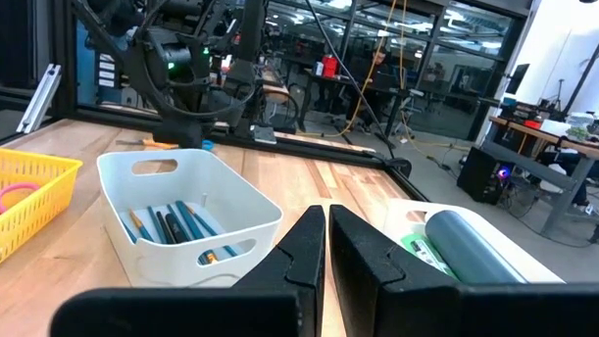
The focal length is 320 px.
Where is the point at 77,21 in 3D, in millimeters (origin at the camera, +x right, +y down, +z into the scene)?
(-453, -302, 654)

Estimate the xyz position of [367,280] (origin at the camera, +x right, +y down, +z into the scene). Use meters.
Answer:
(0.014, 0.024, 0.066)

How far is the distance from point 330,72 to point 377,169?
2607 mm

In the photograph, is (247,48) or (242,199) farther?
(247,48)

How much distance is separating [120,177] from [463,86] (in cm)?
429.6

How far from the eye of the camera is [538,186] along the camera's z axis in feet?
9.337

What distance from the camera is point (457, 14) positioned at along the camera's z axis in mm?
3723

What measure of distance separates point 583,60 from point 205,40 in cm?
445.2

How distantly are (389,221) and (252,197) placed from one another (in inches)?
7.17

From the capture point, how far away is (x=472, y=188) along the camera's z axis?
288.7 cm

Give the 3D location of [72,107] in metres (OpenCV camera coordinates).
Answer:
(-0.477, -0.128, 0.669)

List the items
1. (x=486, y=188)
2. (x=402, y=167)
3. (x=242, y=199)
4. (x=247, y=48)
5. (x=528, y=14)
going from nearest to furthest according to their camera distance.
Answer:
1. (x=242, y=199)
2. (x=247, y=48)
3. (x=402, y=167)
4. (x=486, y=188)
5. (x=528, y=14)

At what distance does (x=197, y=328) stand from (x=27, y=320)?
1.010ft

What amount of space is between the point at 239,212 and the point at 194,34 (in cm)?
25.1

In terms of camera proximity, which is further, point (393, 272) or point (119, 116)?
point (119, 116)

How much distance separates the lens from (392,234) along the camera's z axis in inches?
16.02

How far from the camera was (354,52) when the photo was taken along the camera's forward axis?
3581 mm

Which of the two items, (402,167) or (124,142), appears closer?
(124,142)

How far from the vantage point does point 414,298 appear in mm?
46

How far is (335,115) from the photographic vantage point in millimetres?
3657

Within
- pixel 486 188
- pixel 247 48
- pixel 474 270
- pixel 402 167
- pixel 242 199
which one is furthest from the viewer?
pixel 486 188

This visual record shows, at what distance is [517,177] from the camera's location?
280.5 cm

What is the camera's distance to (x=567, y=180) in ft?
7.633
